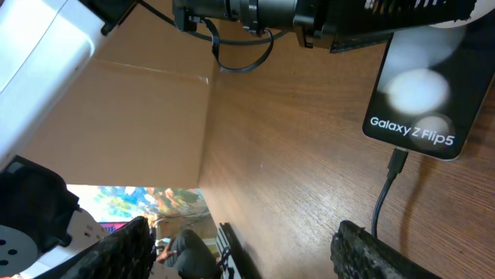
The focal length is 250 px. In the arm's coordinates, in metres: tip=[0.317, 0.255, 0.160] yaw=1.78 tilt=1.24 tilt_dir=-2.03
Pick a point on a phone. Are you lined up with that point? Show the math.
Phone: pixel (437, 70)
Going straight down, the gripper lands at: (488, 215)
Offset right in the picture ≈ -0.011 m
Offset up in the picture ≈ 0.106 m
Picture right, in the arm's axes = (cos(yaw), sin(yaw)) = (cos(1.78), sin(1.78)) = (-0.208, 0.978)
Picture up, in the arm's axes = (-sin(yaw), cos(yaw)) = (-0.978, -0.208)
Move = offset right * picture right + offset up * picture up = -0.011 * (-0.208, 0.978) + 0.106 * (-0.978, -0.208) = (-0.101, -0.033) m
New position = tip + move = (0.317, 0.255) + (-0.101, -0.033) = (0.216, 0.222) m
Length of the move = sqrt((-0.101)^2 + (-0.033)^2) = 0.106 m
Lined up (within 0.02 m)? 0.106 >= 0.02, so no
